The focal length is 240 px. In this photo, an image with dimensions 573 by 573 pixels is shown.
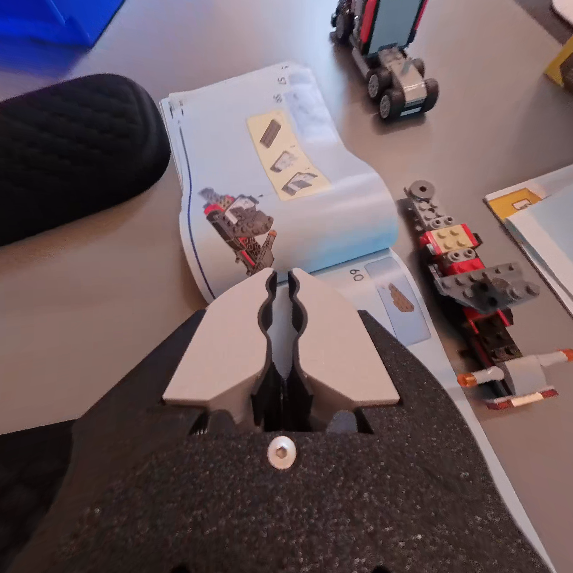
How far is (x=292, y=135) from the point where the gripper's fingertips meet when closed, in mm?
128

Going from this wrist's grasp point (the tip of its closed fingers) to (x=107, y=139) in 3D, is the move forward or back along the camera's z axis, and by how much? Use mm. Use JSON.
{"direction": "forward", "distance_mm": 35}

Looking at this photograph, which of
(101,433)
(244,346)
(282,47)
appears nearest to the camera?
(101,433)

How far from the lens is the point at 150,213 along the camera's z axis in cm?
18.2

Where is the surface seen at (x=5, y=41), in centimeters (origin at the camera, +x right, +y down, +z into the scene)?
(-29.4, -25.6, 25.2)

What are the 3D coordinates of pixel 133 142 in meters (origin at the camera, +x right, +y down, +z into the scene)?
(-0.114, -0.107, 0.179)

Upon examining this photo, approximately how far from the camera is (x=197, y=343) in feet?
0.264

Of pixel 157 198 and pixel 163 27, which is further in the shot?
pixel 163 27

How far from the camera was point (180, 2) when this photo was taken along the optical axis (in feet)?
0.848

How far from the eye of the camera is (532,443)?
0.420ft

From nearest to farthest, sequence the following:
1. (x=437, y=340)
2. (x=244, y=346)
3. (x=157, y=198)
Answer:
(x=244, y=346) < (x=437, y=340) < (x=157, y=198)

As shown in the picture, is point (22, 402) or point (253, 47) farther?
point (253, 47)

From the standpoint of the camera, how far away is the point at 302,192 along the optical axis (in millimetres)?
164

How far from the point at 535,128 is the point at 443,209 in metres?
0.120

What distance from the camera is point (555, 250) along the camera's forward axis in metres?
0.154

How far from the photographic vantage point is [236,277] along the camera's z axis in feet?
0.493

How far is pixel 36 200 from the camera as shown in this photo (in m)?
0.167

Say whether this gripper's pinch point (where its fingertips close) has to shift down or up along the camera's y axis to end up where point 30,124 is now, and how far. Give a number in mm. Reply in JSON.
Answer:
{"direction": "up", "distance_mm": 117}

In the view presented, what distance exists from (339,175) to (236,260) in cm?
9.5

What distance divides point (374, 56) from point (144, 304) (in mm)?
264

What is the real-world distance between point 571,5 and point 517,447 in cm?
38.6

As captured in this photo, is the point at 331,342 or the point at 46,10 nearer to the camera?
the point at 331,342

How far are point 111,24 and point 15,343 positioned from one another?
327 mm

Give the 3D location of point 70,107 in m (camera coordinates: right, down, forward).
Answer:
(-0.171, -0.142, 0.190)

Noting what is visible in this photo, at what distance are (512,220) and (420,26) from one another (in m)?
0.218

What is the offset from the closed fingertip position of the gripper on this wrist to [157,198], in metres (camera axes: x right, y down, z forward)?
(-0.098, -0.060, 0.041)

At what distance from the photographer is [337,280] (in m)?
0.158
